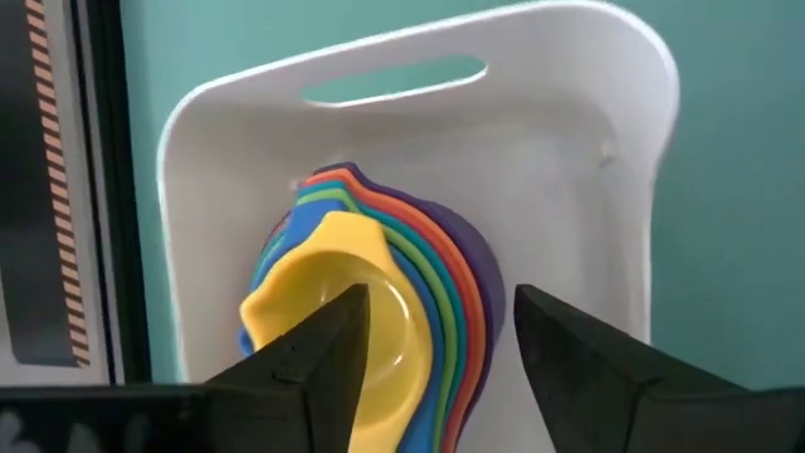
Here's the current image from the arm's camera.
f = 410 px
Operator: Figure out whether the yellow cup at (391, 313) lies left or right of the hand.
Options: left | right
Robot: left
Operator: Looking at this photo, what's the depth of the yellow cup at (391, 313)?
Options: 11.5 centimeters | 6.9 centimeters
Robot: 11.5 centimeters
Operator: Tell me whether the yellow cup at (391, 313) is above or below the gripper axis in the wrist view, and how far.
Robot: 0.6 centimeters down.
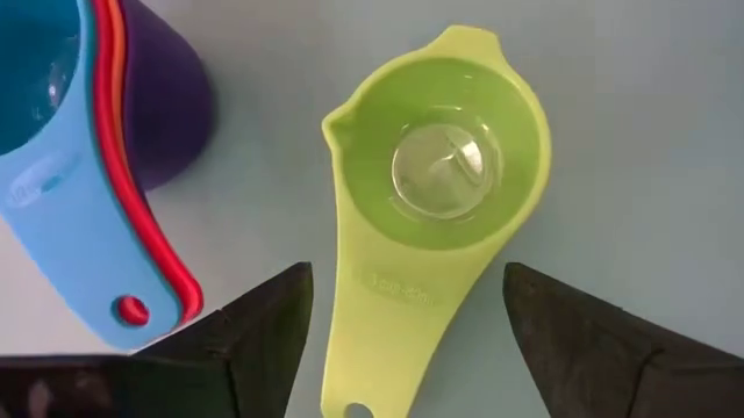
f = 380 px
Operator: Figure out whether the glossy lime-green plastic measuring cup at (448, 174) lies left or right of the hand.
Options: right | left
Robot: right
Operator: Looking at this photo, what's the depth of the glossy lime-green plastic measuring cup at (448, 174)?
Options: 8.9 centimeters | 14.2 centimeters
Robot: 14.2 centimeters
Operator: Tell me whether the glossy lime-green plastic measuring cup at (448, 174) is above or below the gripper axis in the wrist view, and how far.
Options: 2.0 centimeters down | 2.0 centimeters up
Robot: 2.0 centimeters up
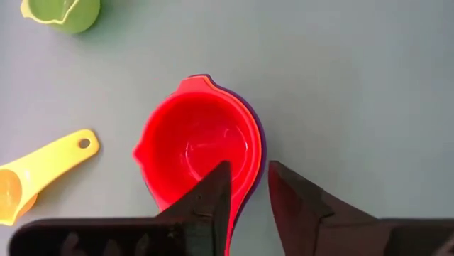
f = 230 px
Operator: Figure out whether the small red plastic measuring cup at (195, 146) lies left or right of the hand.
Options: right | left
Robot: left
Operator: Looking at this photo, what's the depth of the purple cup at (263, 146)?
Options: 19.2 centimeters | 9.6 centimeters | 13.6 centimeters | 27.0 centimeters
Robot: 13.6 centimeters
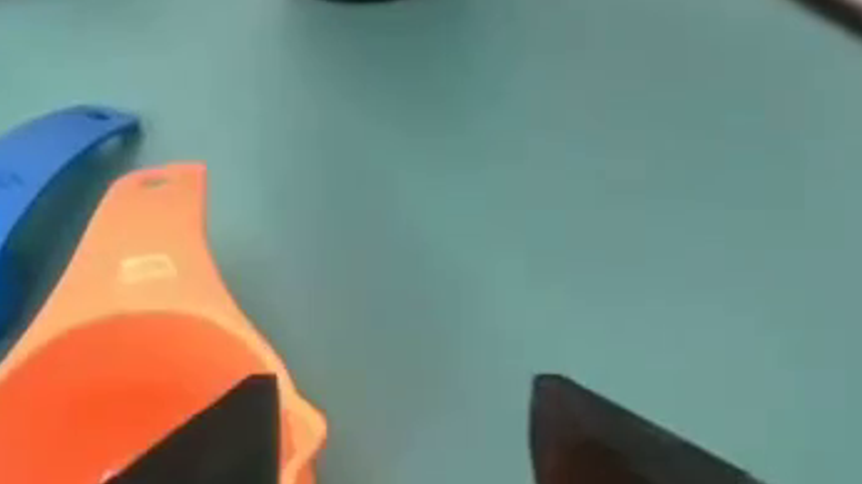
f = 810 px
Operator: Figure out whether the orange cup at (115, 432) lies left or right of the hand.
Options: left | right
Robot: left
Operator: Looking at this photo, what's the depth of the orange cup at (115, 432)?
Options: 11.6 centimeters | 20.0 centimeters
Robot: 20.0 centimeters
